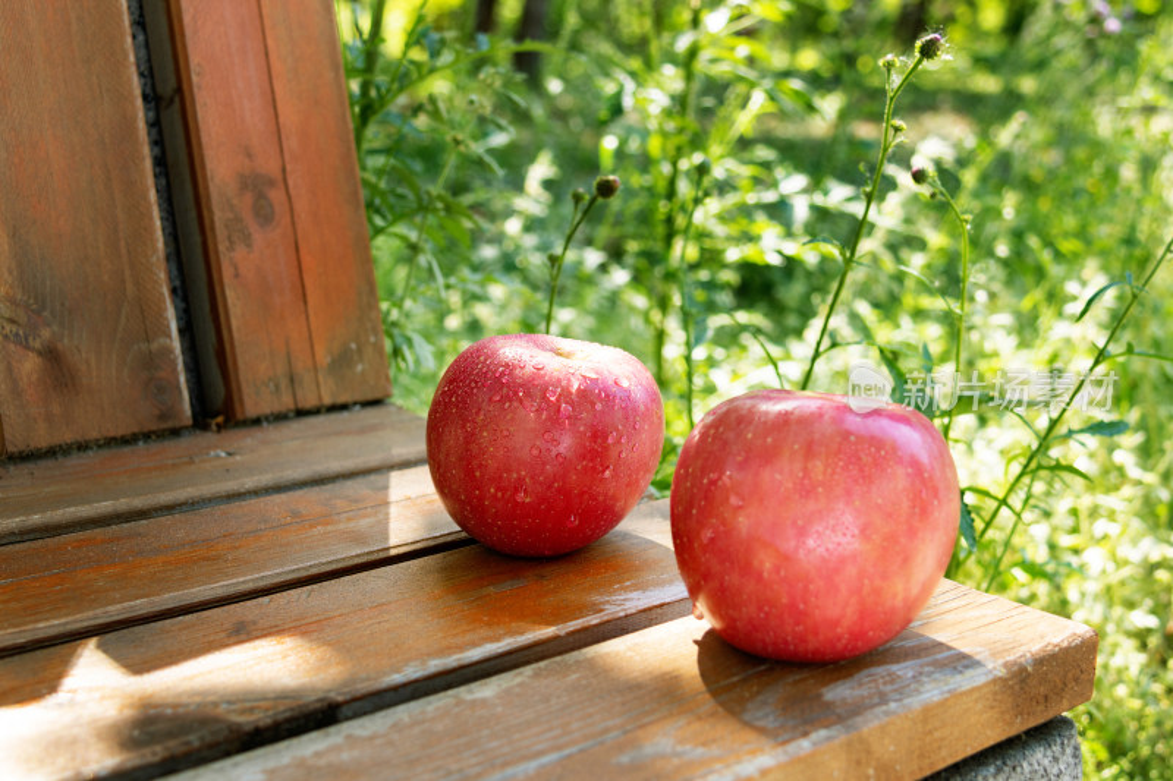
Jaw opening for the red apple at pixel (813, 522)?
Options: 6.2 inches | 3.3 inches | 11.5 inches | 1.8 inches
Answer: 3.3 inches
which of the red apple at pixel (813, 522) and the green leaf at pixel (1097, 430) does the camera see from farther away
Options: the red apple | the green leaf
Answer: the green leaf
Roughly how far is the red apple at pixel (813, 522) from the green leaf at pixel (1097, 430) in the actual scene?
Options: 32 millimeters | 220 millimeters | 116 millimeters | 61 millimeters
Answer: 220 millimeters
